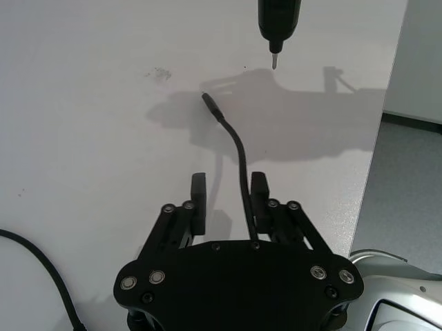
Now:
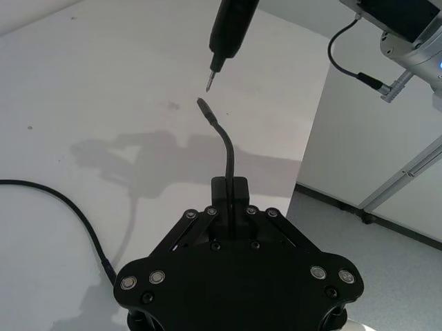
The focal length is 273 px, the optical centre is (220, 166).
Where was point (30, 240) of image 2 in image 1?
out of view
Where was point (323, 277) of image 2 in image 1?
on the gripper
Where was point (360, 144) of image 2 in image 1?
out of view
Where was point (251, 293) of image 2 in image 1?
on the gripper
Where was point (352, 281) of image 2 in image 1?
on the gripper
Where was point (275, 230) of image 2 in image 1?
on the gripper
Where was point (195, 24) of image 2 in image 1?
out of view
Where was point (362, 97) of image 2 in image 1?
out of view
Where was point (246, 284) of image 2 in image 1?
on the gripper
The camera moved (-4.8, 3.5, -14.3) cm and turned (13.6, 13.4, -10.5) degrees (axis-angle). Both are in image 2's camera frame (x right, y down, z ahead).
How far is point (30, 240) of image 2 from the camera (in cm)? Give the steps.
Match in image 1: out of view, so can't triangulate
Depth by eye ≈ 25.4 cm
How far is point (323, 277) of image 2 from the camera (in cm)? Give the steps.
Match in image 1: it moves with the camera, so can't triangulate
Depth by eye ≈ 10.2 cm
